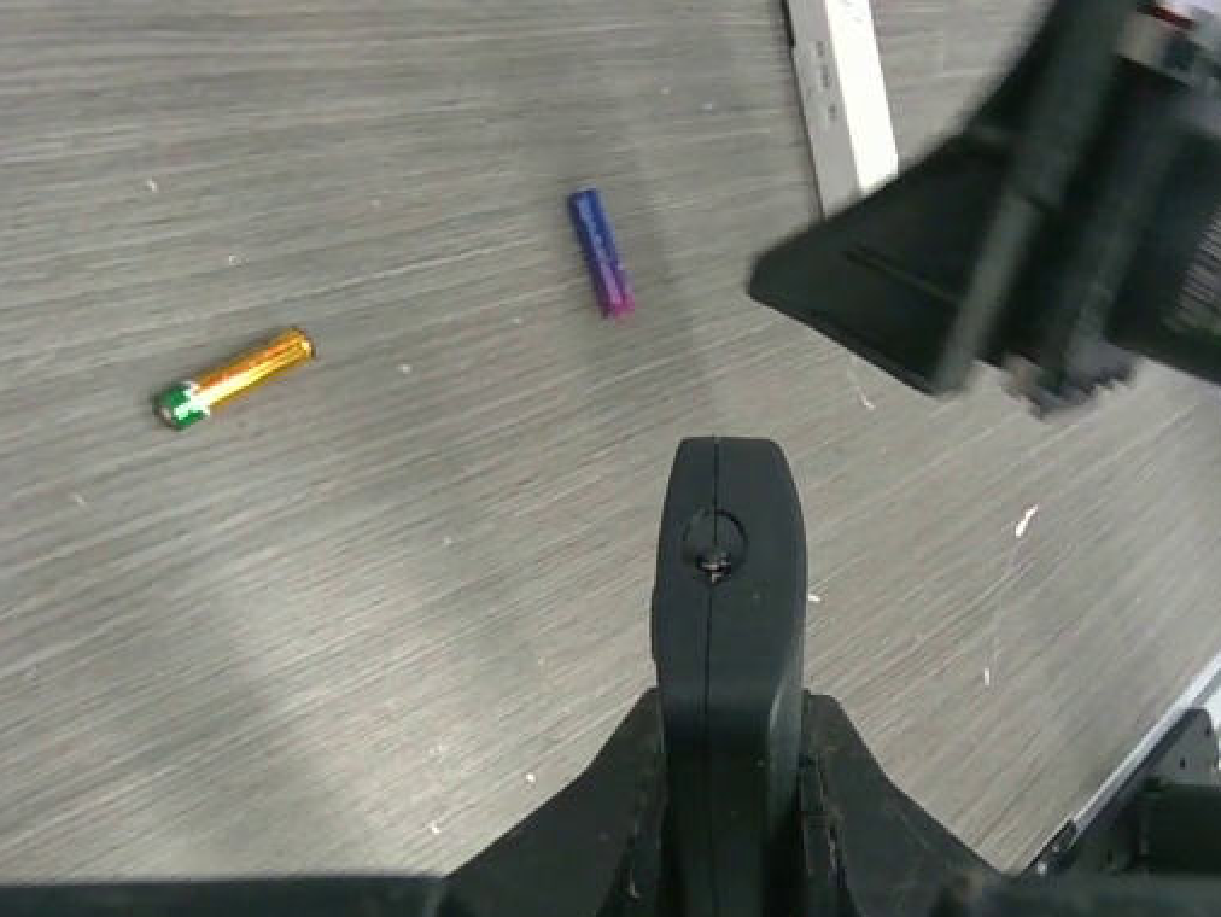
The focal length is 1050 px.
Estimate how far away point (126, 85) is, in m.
0.267
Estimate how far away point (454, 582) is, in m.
0.318
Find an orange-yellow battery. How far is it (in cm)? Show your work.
Location: (184, 404)
Edge pixels: (159, 416), (310, 340)
Size in the image = √((310 − 159)² + (416 − 340)²) = 169 px
Physical size ≈ 4.3 cm
Depth = focal length × physical size ÷ size in the image = 1050 × 4.3 ÷ 169 = 26.7 cm
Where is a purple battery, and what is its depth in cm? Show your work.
Location: (582, 206)
Edge pixels: (581, 192), (620, 314)
Size in the image = √((620 − 581)² + (314 − 192)²) = 128 px
Physical size ≈ 4.3 cm
Depth = focal length × physical size ÷ size in the image = 1050 × 4.3 ÷ 128 = 35.3 cm
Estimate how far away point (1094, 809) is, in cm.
55.7
